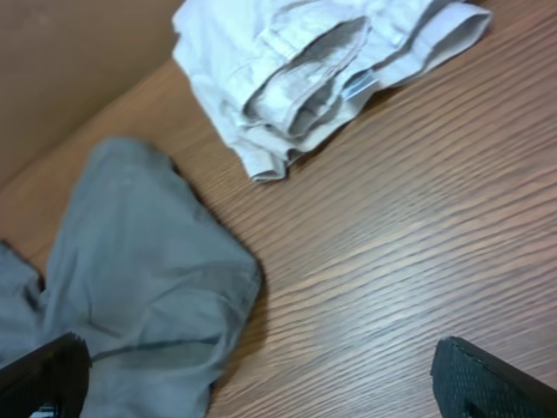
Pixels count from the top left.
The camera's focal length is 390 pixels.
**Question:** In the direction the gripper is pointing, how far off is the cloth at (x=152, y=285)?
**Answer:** About 30.6 centimeters along the axis.

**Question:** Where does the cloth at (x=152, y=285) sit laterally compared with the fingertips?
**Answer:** Looks like 12.8 centimeters to the left.

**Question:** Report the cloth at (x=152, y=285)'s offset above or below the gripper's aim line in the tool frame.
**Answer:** It's 19.4 centimeters down in the gripper's frame.

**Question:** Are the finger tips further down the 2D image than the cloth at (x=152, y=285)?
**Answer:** Yes.

